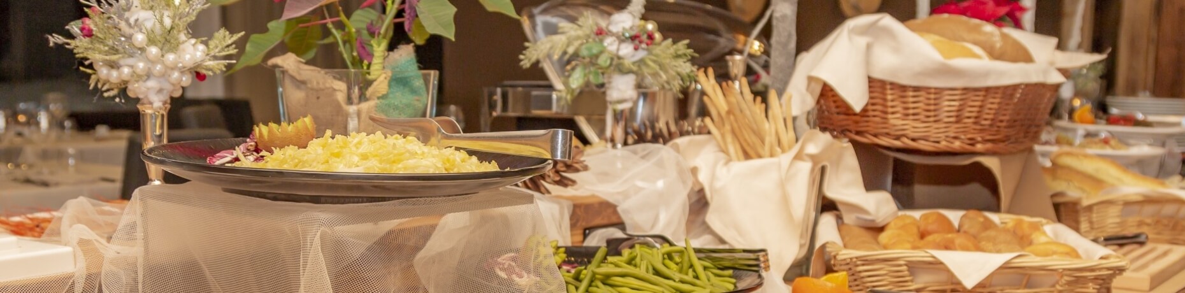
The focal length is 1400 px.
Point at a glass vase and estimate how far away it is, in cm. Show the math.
Position in the image: (355, 96)
Opposite edges: (280, 97), (435, 95)
Size in the image = √((435 − 280)² + (97 − 95)²) = 155 px
Physical size ≈ 18.2 cm
Distance = focal length × physical size ÷ size in the image = 1400 × 18.2 ÷ 155 = 164.4 cm
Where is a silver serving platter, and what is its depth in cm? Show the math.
Position in the image: (336, 181)
Opposite edges: (143, 157), (545, 171)
Size in the image = √((545 − 143)² + (171 − 157)²) = 402 px
Physical size ≈ 34.9 cm
Distance = focal length × physical size ÷ size in the image = 1400 × 34.9 ÷ 402 = 121.5 cm
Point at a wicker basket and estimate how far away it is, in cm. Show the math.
Position in the image: (942, 118)
Opposite edges: (819, 118), (1047, 118)
Size in the image = 1047 − 819 = 228 px
Physical size ≈ 34.0 cm
Distance = focal length × physical size ÷ size in the image = 1400 × 34.0 ÷ 228 = 208.8 cm
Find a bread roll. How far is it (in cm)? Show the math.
Position in the image: (974, 35)
Opposite edges: (905, 21), (1031, 53)
Size in the image = √((1031 − 905)² + (53 − 21)²) = 130 px
Physical size ≈ 19.9 cm
Distance = focal length × physical size ÷ size in the image = 1400 × 19.9 ÷ 130 = 214.3 cm
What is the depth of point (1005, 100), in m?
2.069
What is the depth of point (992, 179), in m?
2.243
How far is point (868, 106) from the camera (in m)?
2.109
